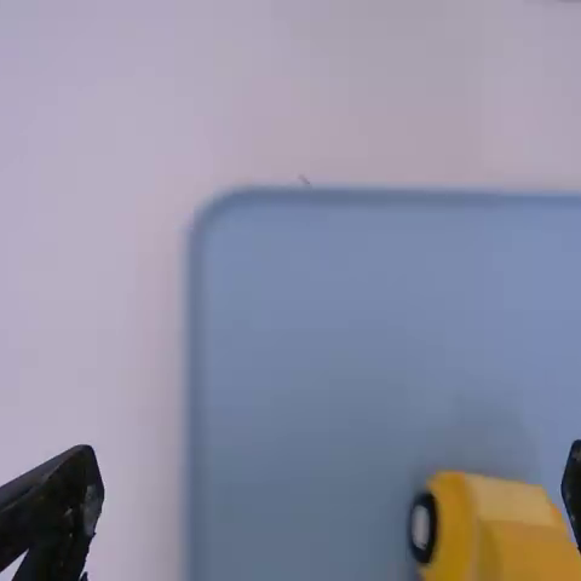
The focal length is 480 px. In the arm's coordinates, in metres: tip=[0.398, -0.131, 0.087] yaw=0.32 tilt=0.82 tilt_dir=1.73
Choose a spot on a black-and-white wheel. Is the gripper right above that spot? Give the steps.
Black-and-white wheel: at (424, 528)
Where the gripper would land: (288, 471)
Error right in the picture: about 0.055 m
Error up in the picture: about -0.022 m
Picture right, in the arm's axes = (cos(yaw), sin(yaw)) = (cos(0.32), sin(0.32)) = (0.949, 0.315)
Picture up, in the arm's axes = (-sin(yaw), cos(yaw)) = (-0.315, 0.949)
Move = error right * picture right + error up * picture up = 0.055 * (0.949, 0.315) + (-0.022) * (-0.315, 0.949) = (0.059, -0.004) m
Target = tip + move = (0.398, -0.131) + (0.059, -0.004) = (0.457, -0.135) m
Distance to move = sqrt(0.059^2 + (-0.004)^2) = 0.059 m
Lined up (within 0.02 m)? 0.059 >= 0.02, so no
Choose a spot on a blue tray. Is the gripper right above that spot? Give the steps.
Blue tray: at (352, 327)
Where the gripper would land: (288, 471)
Error right in the picture: about 0.031 m
Error up in the picture: about 0.068 m
Picture right, in the arm's axes = (cos(yaw), sin(yaw)) = (cos(0.32), sin(0.32)) = (0.949, 0.315)
Picture up, in the arm's axes = (-sin(yaw), cos(yaw)) = (-0.315, 0.949)
Move = error right * picture right + error up * picture up = 0.031 * (0.949, 0.315) + 0.068 * (-0.315, 0.949) = (0.008, 0.074) m
Target = tip + move = (0.398, -0.131) + (0.008, 0.074) = (0.406, -0.057) m
Distance to move = sqrt(0.008^2 + 0.074^2) = 0.074 m
Lined up (within 0.02 m)? 0.074 >= 0.02, so no
